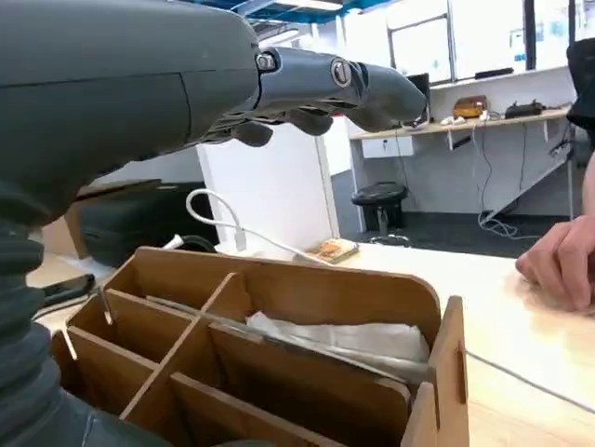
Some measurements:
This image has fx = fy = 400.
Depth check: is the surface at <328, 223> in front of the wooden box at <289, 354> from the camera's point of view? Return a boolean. False
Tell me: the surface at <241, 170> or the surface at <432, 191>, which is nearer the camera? Closer: the surface at <241, 170>
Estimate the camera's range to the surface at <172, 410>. Around 0.161 meters.
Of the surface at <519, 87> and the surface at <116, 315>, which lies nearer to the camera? The surface at <116, 315>.
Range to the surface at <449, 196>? Estimated at 2.230 meters.
